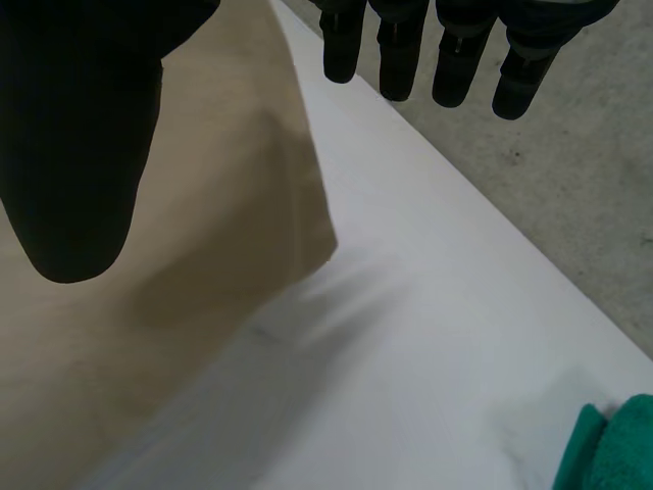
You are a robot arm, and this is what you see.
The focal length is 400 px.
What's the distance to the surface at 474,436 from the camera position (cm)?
28.1 cm.

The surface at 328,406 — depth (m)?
0.238 m.

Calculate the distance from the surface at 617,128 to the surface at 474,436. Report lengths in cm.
45.8 cm.

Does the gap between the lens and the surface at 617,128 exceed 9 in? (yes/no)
Yes.

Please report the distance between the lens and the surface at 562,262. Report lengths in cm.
59.1 cm.

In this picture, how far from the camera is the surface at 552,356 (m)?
0.411 m.

